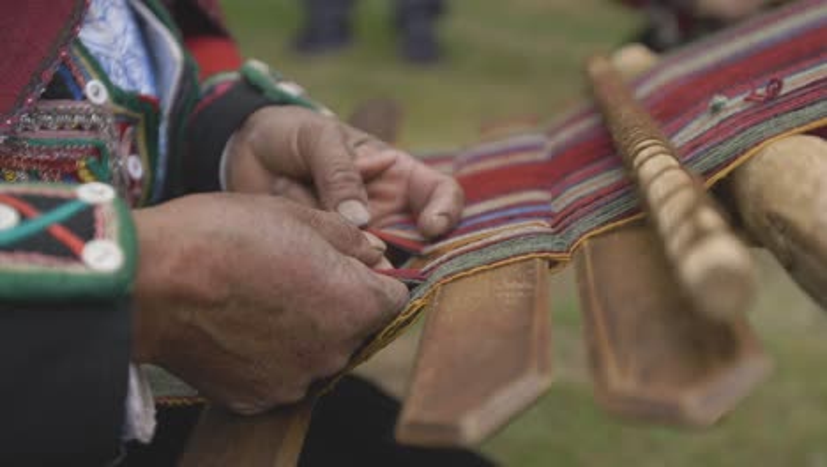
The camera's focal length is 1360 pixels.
The carved wooden stick near x=675, y=204 has a width of 26 mm.
